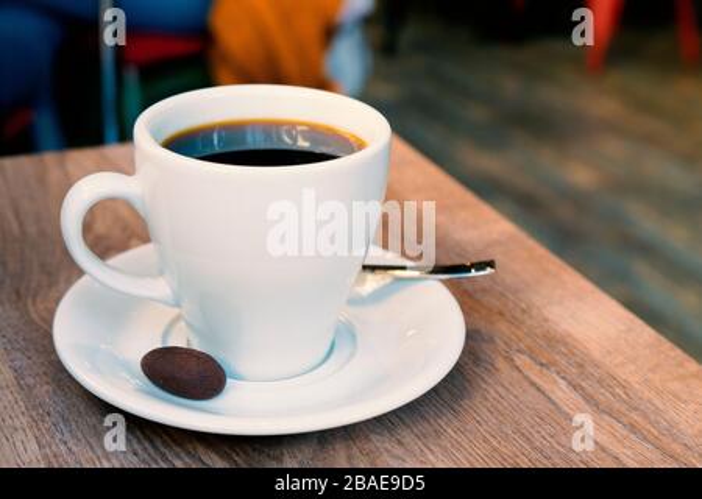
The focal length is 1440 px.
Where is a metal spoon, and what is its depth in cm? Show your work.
Pixel: (434, 270)
Opposite edges: (364, 270), (496, 267)
Size in the image = sqrt((496 - 364)**2 + (270 - 267)**2) = 132 px
Real size ~ 5.0 cm
Distance from the camera = focal length * real size / size in the image = 1440 * 5.0 / 132 = 54.5 cm
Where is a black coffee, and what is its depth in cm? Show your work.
Pixel: (264, 142)
Opposite edges: (163, 142), (364, 144)
Size in the image = sqrt((364 - 163)**2 + (144 - 142)**2) = 201 px
Real size ~ 7.1 cm
Distance from the camera = focal length * real size / size in the image = 1440 * 7.1 / 201 = 50.9 cm
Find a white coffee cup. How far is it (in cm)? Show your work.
Pixel: (236, 228)
Opposite edges: (226, 88), (251, 378)
Size in the image = sqrt((251 - 226)**2 + (378 - 88)**2) = 291 px
Real size ~ 9.7 cm
Distance from the camera = focal length * real size / size in the image = 1440 * 9.7 / 291 = 48.0 cm
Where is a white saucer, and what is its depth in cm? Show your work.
Pixel: (312, 401)
Opposite edges: (60, 354), (456, 360)
Size in the image = sqrt((456 - 60)**2 + (360 - 354)**2) = 396 px
Real size ~ 13.7 cm
Distance from the camera = focal length * real size / size in the image = 1440 * 13.7 / 396 = 49.8 cm
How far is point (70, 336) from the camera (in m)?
0.495
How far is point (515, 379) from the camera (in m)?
0.508
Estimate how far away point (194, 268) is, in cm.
47.7
